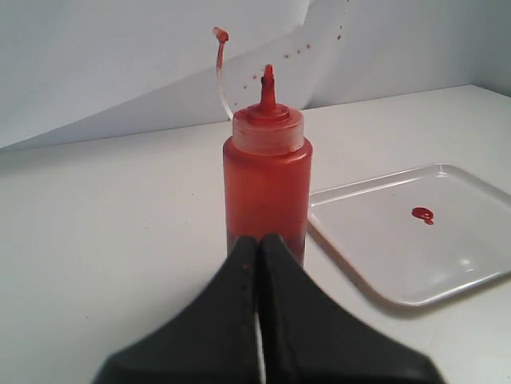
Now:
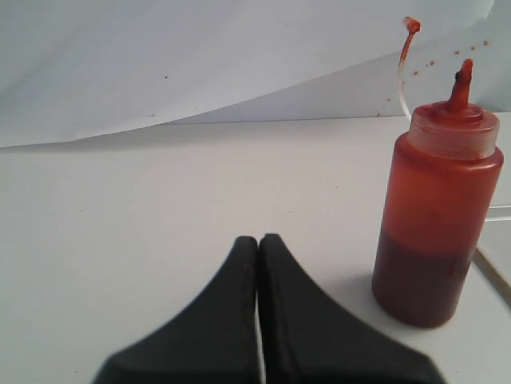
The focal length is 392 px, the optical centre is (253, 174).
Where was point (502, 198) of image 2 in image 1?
[335, 181]
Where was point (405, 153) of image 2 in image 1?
[231, 155]
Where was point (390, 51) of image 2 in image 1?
[227, 58]
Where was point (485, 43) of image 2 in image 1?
[308, 46]
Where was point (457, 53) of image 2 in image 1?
[286, 56]
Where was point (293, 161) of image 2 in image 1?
[148, 174]
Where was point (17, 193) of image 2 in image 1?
out of view
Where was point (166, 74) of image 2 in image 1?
out of view
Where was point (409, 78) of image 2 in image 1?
[248, 82]
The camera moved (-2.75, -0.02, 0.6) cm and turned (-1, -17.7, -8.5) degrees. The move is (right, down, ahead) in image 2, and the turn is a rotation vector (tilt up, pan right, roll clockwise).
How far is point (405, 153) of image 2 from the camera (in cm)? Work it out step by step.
Match in image 1: (231, 155)
Lens distortion: small
Without the rotation = (231, 155) rotated by (1, 17.7, 8.5) degrees = (358, 153)
Shift in x = 358 − 405 = -47 px
Pixels from centre = 358 − 253 = 105 px
Depth = (focal length × move right − pixels from centre × move ahead) / shift = (392 × (-2.75) − 105 × 0.6) / (-47) = (-1078 − 63) / (-47) = -1141 / (-47) = 24.3 cm
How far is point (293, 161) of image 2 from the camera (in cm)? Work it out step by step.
Match in image 1: (148, 174)
Lens distortion: small
Without the rotation = (148, 174) rotated by (1, 17.7, 8.5) degrees = (273, 161)
Shift in x = 273 − 293 = -20 px
Pixels from centre = 273 − 253 = 20 px
Depth = (focal length × move right − pixels from centre × move ahead) / shift = (392 × (-2.75) − 20 × 0.6) / (-20) = (-1078 − 12) / (-20) = -1090 / (-20) = 54.5 cm
